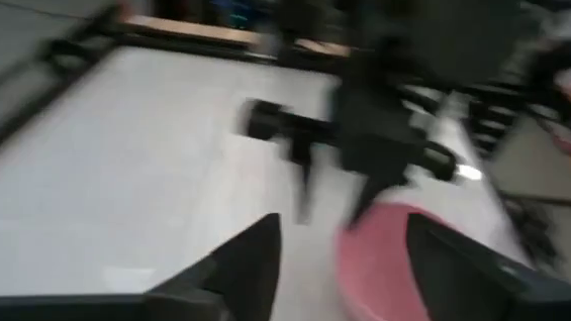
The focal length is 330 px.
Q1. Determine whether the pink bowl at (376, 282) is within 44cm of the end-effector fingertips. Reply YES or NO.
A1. YES

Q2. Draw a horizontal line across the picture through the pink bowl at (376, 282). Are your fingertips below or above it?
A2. above

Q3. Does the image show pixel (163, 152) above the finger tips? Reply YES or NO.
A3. YES

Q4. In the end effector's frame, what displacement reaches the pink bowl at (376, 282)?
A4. right: 6.0cm / down: 18.3cm / forward: 20.4cm

